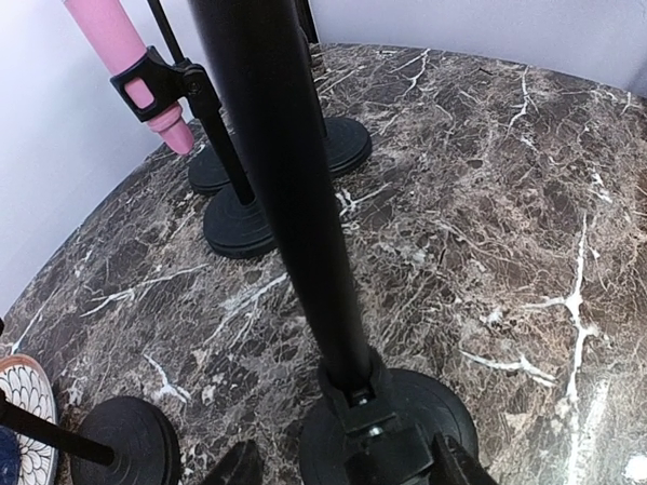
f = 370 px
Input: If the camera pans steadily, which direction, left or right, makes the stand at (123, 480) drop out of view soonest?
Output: right
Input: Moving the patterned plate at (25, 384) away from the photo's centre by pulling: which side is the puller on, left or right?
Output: left
